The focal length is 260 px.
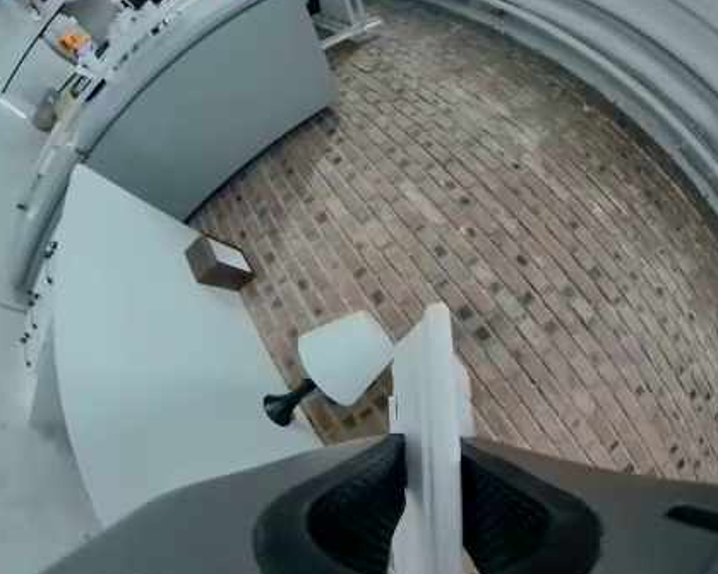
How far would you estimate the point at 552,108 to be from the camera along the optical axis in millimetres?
777

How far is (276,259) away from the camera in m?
0.94

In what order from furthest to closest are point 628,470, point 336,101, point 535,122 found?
point 336,101 > point 535,122 > point 628,470

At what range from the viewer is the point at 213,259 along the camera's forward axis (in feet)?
2.49

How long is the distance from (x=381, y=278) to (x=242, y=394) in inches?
19.76

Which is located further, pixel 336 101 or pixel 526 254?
pixel 336 101

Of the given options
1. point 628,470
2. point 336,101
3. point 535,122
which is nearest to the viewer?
point 628,470

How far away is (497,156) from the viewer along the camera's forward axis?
789 millimetres

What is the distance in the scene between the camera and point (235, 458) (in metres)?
0.46

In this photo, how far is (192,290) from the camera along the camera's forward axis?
71.7 centimetres

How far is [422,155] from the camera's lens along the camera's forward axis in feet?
2.88

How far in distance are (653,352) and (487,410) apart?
1.936 feet

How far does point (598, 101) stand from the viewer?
0.72 m

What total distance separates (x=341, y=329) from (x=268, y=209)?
659mm

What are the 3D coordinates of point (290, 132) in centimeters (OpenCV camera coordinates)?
(-33.1, -69.2, 111.4)

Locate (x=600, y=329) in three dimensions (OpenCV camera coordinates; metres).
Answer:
(0.702, 0.118, 0.545)

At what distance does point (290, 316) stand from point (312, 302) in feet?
0.29

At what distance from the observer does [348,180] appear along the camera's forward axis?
3.078 ft

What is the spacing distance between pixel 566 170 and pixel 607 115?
47.6cm

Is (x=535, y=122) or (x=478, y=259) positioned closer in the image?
(x=478, y=259)

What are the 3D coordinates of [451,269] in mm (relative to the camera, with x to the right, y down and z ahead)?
(274, -55, 739)

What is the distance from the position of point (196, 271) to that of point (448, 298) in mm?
759
